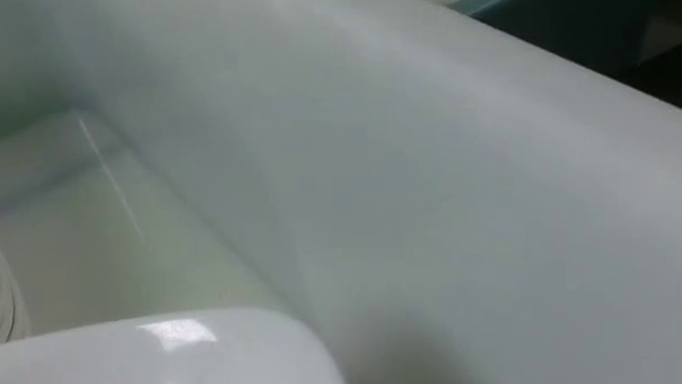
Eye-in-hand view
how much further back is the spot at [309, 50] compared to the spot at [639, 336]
The spot at [309, 50] sits 8.8 cm further back.
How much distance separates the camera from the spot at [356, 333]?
I'd estimate 35.1 cm.
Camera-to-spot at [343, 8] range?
The camera is 27.8 cm from the spot at [343, 8].
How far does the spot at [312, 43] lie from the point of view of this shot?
The spot at [312, 43] sits about 29.4 cm away.
